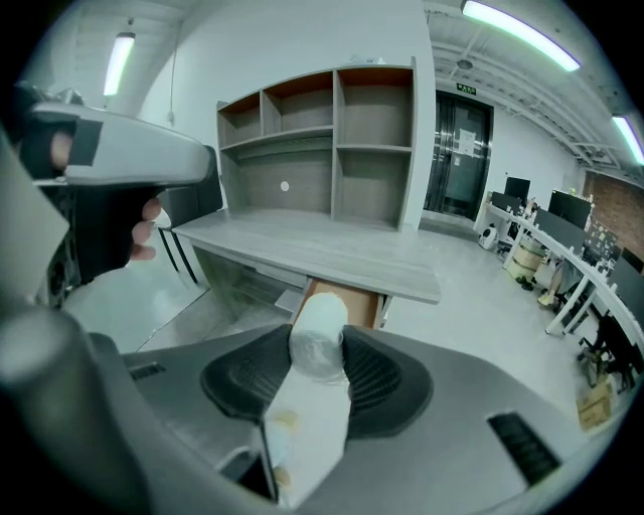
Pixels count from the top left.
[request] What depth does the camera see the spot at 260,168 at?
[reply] 72.2cm
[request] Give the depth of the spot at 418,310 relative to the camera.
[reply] 106.2cm
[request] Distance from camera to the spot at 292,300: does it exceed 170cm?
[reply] no
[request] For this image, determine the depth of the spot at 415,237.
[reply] 46.9cm
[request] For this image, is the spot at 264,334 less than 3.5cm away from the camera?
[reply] no
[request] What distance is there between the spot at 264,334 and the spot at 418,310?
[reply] 133.7cm
